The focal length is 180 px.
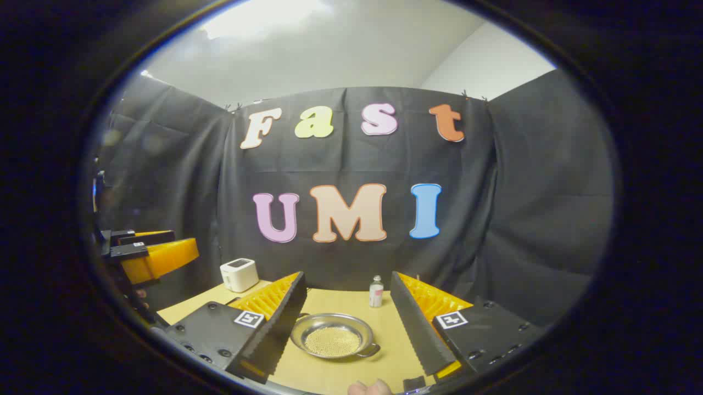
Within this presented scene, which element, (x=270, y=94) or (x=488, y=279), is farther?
(x=270, y=94)

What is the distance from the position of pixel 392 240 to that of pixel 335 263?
12.62 inches

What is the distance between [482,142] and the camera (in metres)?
0.802

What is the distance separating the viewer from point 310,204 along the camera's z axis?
87.3 cm

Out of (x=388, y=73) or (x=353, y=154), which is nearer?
(x=353, y=154)

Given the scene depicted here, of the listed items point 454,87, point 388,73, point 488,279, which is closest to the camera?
point 488,279

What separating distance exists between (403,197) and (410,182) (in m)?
0.090

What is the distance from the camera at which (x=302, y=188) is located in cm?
87.9

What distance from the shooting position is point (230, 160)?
0.895 meters

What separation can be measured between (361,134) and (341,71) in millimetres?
891

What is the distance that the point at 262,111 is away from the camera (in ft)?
3.008

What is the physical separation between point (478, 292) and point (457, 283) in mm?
176

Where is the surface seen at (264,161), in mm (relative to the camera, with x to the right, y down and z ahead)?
(-498, -261, 891)

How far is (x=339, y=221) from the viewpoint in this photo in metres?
0.862

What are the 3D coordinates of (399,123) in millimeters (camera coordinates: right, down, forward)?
(259, -491, 862)

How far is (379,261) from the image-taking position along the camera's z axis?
85.3cm

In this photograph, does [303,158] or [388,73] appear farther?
[388,73]

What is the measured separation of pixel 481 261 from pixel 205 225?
5.533 ft

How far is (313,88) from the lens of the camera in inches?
42.44

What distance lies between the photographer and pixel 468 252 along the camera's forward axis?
816mm

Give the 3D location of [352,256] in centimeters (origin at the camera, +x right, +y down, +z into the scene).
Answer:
(0.1, 31.4, 85.8)

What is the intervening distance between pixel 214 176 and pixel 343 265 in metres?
1.015

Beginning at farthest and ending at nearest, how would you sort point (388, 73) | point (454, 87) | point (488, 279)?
1. point (388, 73)
2. point (454, 87)
3. point (488, 279)
